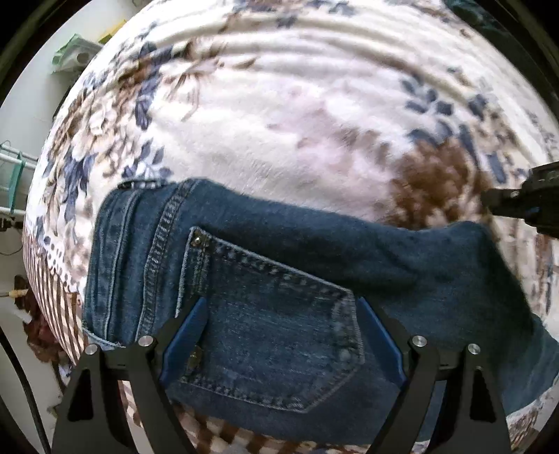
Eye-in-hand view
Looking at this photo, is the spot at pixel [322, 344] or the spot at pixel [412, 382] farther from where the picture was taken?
the spot at pixel [322, 344]
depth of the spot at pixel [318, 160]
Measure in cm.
about 15.3 centimetres
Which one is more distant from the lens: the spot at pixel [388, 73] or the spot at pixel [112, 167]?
the spot at pixel [112, 167]
